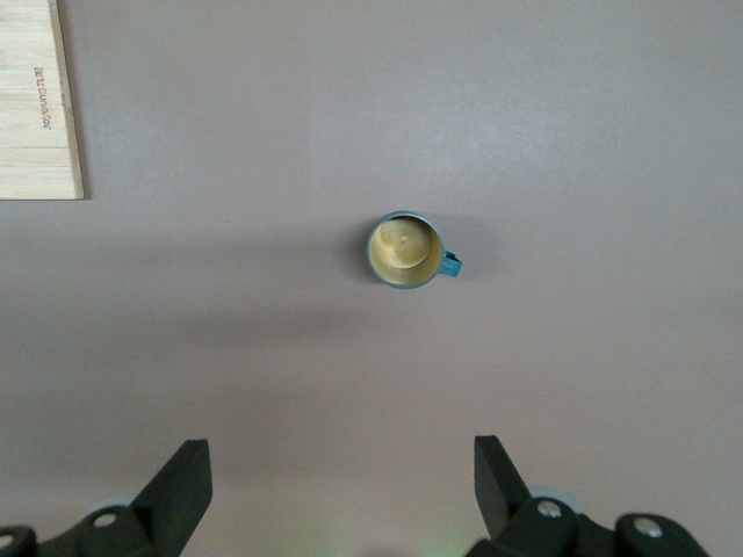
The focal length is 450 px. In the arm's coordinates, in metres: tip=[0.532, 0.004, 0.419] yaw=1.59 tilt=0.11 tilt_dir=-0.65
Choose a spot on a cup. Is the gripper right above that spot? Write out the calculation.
Cup: at (405, 248)
Spot straight below the gripper: (385, 261)
Offset right in the picture ≈ 0.025 m
Offset up in the picture ≈ 0.015 m
Picture right, in the arm's axes = (cos(yaw), sin(yaw)) = (cos(1.59), sin(1.59)) = (-0.019, 1.000)
Picture up, in the arm's axes = (-sin(yaw), cos(yaw)) = (-1.000, -0.019)
Move = offset right * picture right + offset up * picture up = 0.025 * (-0.019, 1.000) + 0.015 * (-1.000, -0.019) = (-0.015, 0.025) m
Goal = tip + move = (0.532, 0.004) + (-0.015, 0.025) = (0.517, 0.029) m
Length of the move = sqrt((-0.015)^2 + 0.025^2) = 0.029 m
Lined up (within 0.02 m)? 0.029 >= 0.02, so no
